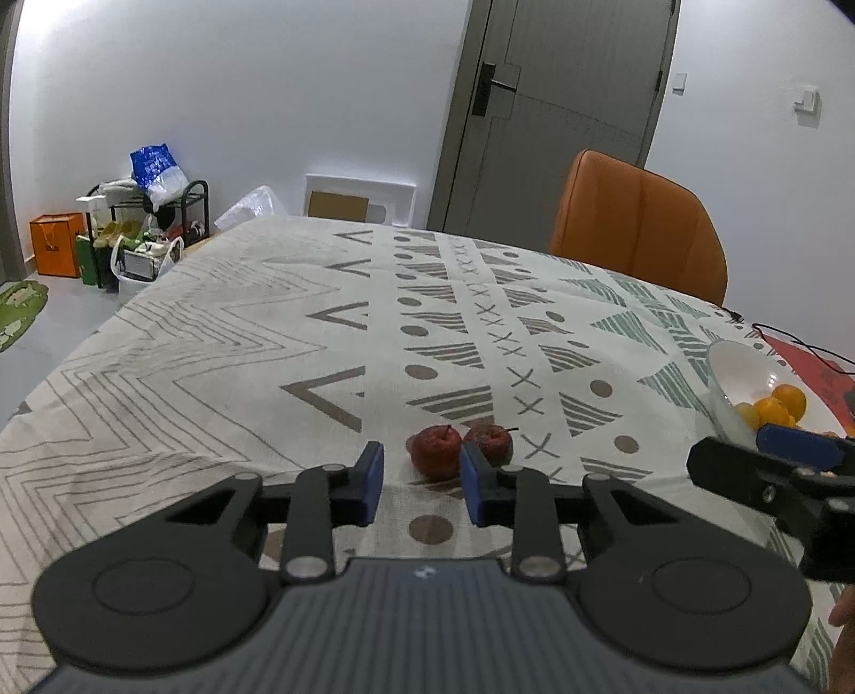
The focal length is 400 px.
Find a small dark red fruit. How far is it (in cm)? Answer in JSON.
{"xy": [494, 439], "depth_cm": 17.9}
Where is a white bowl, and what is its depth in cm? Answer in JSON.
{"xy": [746, 374], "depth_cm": 27.9}
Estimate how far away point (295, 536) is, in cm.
6.8
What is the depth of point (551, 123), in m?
1.367
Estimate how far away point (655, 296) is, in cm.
44.7
